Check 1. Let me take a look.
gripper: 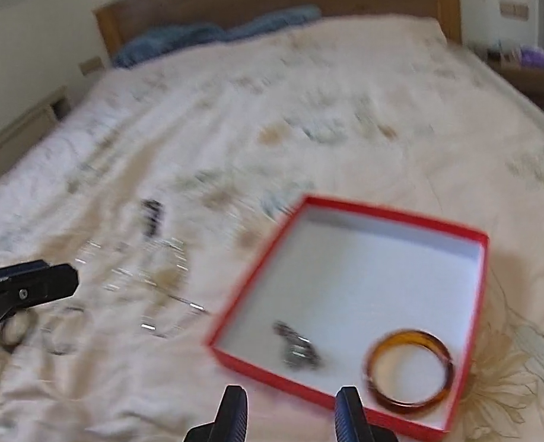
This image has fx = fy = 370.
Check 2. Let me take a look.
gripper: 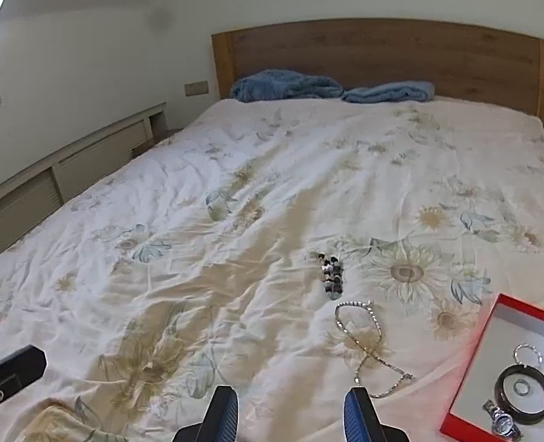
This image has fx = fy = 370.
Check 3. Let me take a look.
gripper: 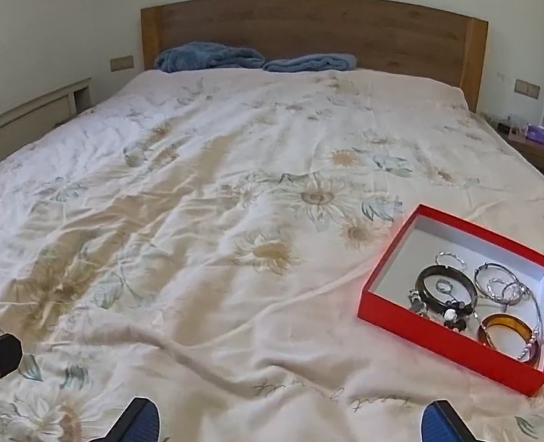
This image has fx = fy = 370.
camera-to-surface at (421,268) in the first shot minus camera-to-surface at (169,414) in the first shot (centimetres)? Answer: 7.4 centimeters
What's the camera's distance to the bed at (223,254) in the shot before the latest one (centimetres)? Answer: 59.2 centimeters
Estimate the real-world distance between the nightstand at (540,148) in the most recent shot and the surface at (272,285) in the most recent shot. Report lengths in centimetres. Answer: 181.2 centimeters
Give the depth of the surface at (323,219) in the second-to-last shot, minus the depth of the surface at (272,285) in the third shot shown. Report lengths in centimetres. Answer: 30.6 centimeters
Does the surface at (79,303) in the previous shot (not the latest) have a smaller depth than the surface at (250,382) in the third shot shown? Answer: No
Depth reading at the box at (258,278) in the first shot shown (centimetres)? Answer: 36.0 centimeters
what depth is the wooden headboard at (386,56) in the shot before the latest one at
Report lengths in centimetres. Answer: 169.5 centimeters
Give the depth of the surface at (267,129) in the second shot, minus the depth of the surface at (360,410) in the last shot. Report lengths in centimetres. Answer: 117.5 centimeters
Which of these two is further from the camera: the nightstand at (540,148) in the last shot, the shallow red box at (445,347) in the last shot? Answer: The nightstand
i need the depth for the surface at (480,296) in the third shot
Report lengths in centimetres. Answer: 37.2 centimeters
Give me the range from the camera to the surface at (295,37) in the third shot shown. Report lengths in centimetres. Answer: 178.3 centimeters
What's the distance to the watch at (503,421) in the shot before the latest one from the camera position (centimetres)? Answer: 28.0 centimeters
